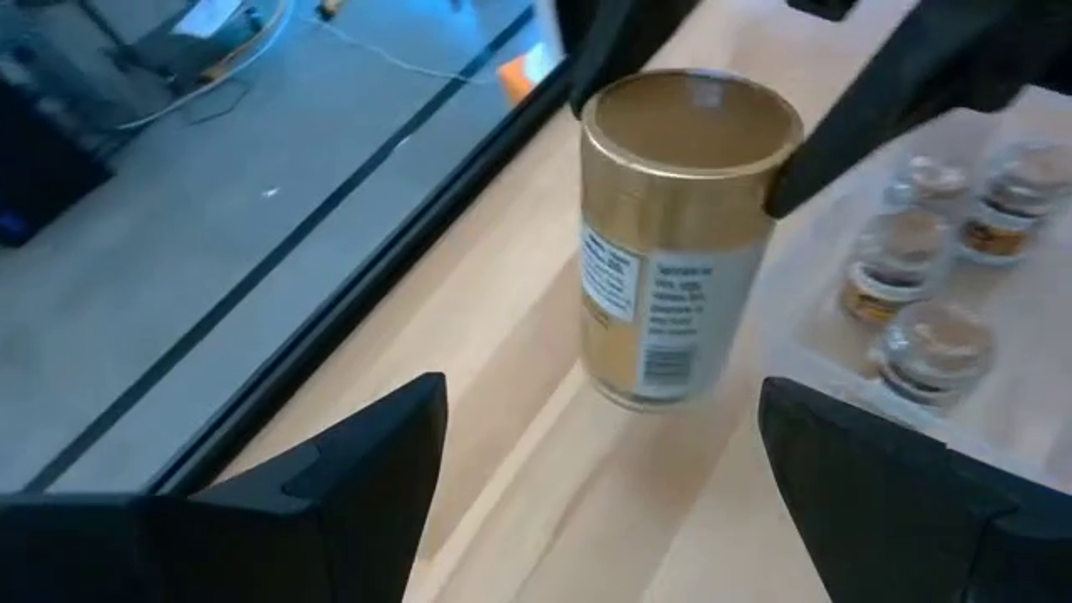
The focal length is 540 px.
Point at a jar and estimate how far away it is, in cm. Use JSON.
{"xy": [679, 235], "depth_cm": 14.1}
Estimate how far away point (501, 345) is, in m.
0.338
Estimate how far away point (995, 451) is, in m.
0.248
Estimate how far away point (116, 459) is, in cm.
137.9
